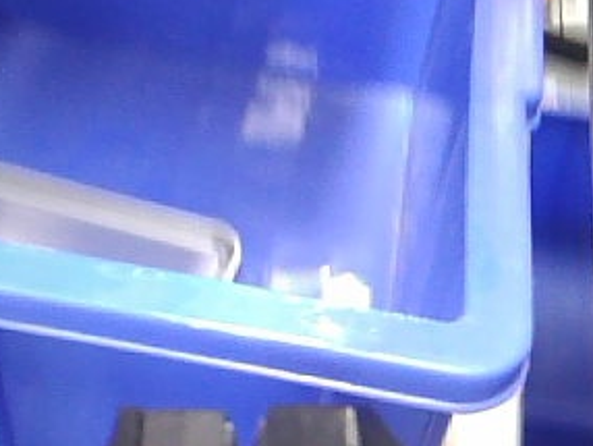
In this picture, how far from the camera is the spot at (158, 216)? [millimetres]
508 millimetres
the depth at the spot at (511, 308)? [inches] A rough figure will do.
11 inches
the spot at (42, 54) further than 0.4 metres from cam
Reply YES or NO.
YES
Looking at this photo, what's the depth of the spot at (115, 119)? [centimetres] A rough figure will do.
57 centimetres
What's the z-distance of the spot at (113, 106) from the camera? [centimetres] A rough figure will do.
58 centimetres
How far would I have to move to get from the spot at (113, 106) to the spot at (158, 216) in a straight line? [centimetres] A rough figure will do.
10 centimetres
